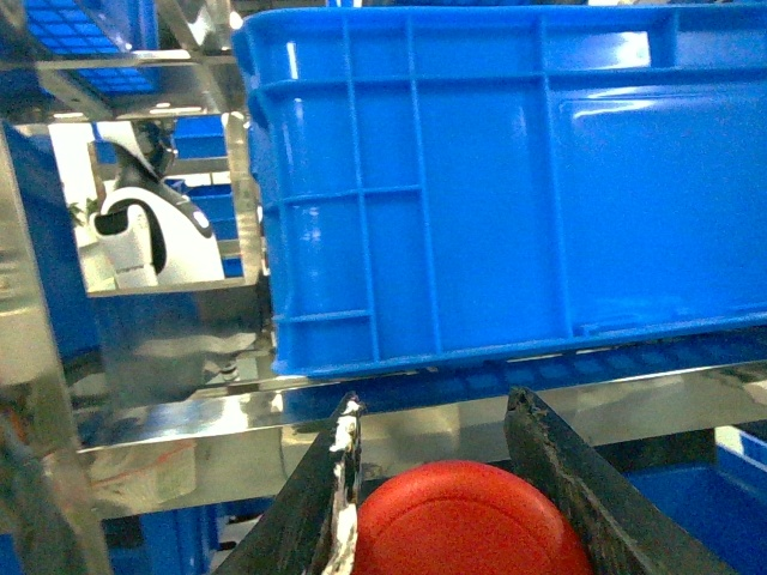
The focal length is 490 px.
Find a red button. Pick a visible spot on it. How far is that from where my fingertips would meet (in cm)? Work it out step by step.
Where the fingertips would meet: at (440, 408), depth ≈ 10.0 cm
Red button: at (461, 521), depth ≈ 7.0 cm
Ahead = object depth − fingertip depth = 7.0 − 10.0 = -3.0 cm
Right of the fingertips ≈ 0.0 cm
Down from the fingertips ≈ 1.0 cm
Distance = √(ahead² + right² + down²) = √((-3.0)² + 0.0² + 1.0²) = 3.2 cm
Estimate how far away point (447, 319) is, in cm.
22.3
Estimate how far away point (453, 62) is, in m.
0.216
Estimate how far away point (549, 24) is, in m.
0.222
